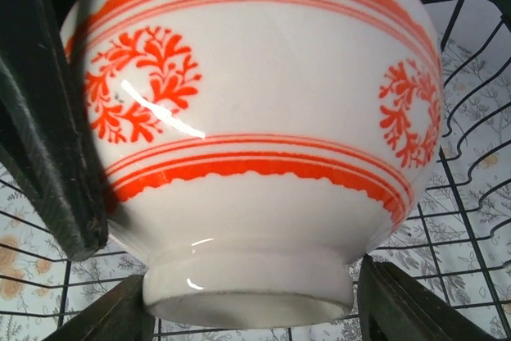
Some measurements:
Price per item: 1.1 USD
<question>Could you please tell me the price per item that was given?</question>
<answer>The price given is 1.1 USD per item.</answer>
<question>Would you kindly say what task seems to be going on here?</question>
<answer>The gripper seems to be handling a bowl at a wire dish rack, either placing it there or picking it up.</answer>
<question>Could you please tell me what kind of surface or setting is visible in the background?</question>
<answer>A black wire rack over a floral-patterned surface</answer>
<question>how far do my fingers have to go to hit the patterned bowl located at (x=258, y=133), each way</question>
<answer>1 mm right; 50 mm up; 10 mm back</answer>
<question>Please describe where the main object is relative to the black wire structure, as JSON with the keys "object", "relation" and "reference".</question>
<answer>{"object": "white bowl with red-orange patterns", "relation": "over", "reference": "black wire rack"}</answer>
